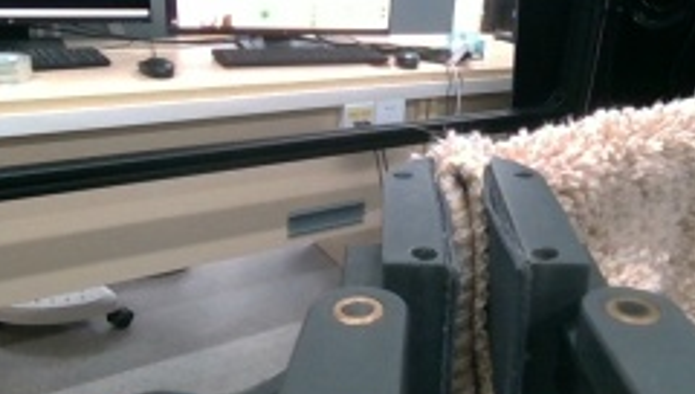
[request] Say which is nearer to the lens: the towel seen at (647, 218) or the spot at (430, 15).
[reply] towel seen at (647, 218)
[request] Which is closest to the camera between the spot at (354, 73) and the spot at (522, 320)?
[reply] spot at (522, 320)
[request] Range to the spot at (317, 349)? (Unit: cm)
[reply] 6.6
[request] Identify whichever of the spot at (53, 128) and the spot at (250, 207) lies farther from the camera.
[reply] spot at (250, 207)
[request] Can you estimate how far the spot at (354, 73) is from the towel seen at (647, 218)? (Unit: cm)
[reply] 140.4
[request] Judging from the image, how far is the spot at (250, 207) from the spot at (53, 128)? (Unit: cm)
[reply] 45.9
